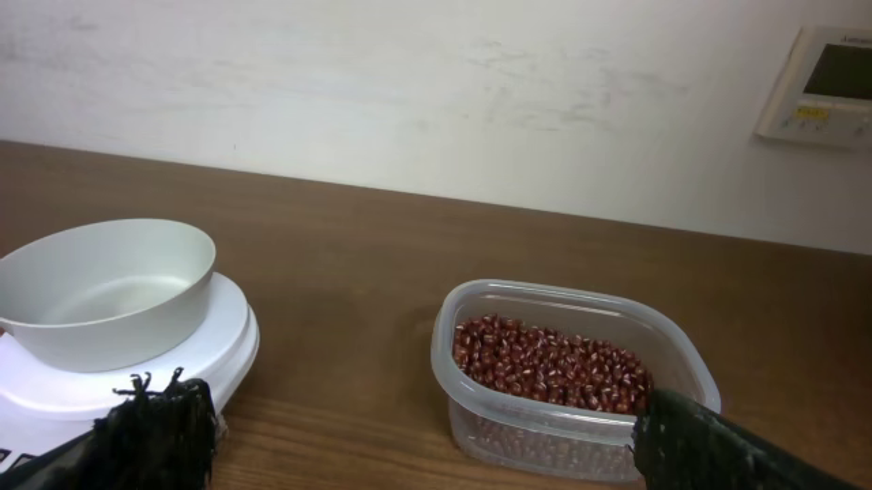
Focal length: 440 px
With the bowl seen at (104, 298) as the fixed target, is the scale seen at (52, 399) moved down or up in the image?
up
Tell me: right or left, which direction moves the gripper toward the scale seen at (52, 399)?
left
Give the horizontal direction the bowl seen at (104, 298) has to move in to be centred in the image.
right
